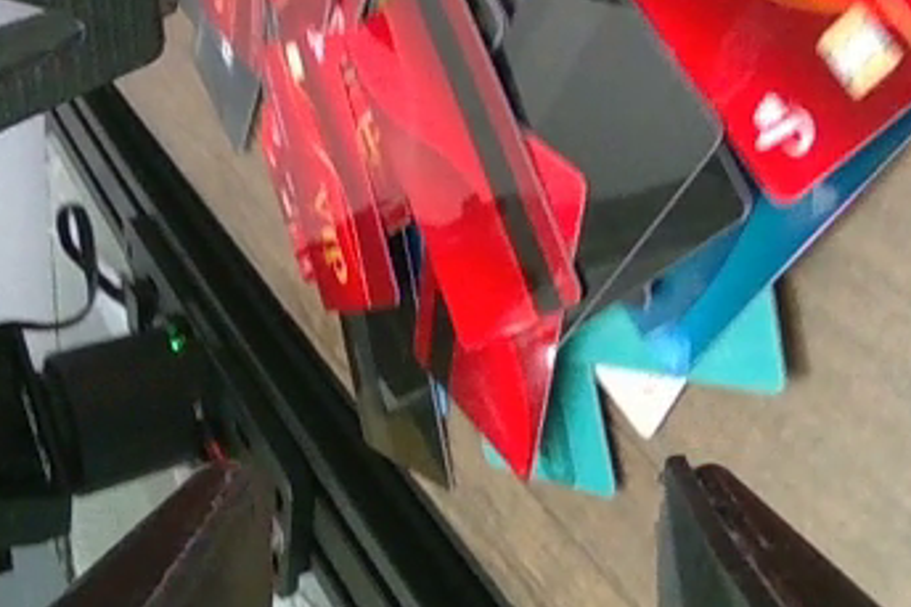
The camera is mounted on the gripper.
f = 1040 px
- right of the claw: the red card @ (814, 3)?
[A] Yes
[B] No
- A
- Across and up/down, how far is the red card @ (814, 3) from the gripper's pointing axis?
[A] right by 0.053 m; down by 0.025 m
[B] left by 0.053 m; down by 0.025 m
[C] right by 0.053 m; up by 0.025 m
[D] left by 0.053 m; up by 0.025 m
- C
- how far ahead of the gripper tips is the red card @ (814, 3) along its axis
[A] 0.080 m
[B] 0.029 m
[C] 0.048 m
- A
